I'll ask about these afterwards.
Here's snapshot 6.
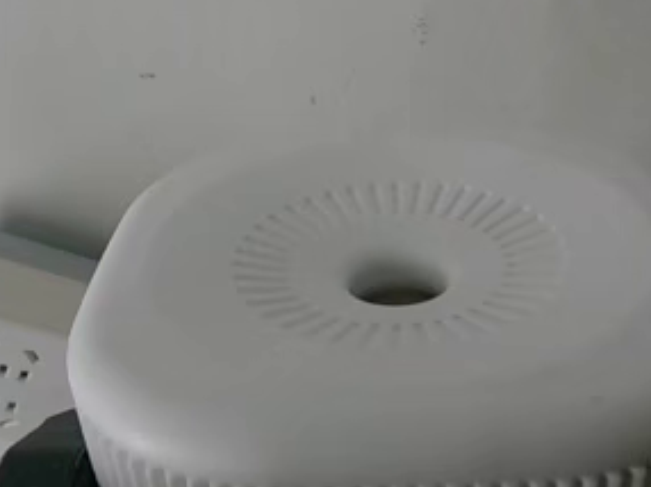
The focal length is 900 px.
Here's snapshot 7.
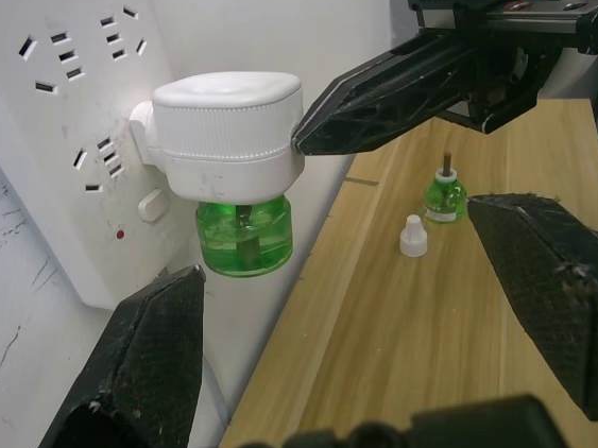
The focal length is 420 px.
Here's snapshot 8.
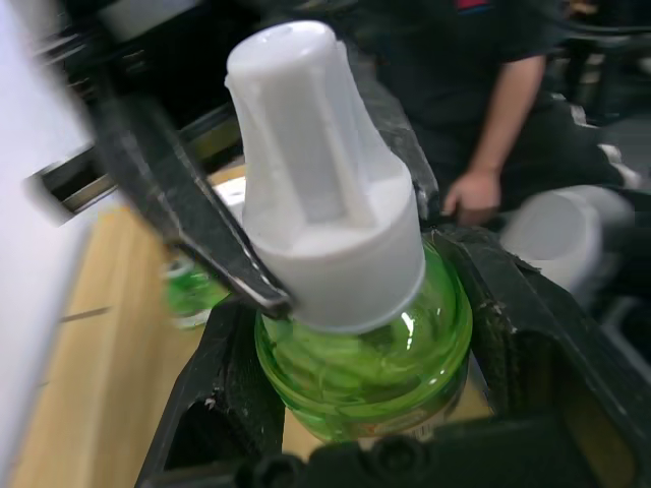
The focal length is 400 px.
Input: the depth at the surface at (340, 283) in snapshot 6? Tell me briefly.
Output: Somewhere near 0.077 m.
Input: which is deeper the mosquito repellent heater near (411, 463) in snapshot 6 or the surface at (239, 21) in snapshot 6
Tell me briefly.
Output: Looks like the surface at (239, 21) in snapshot 6.
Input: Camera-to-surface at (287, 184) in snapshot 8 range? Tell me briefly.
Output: Its depth is about 0.058 m.
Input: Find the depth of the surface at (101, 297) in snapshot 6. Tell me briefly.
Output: 0.077 m, roughly.
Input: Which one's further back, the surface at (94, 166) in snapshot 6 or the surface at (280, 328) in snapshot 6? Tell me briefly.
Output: The farther one is the surface at (94, 166) in snapshot 6.
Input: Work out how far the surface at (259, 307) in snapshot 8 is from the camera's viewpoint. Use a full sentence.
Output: The camera is 0.066 m from the surface at (259, 307) in snapshot 8.
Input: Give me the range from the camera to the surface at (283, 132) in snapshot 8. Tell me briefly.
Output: Its depth is about 0.056 m.
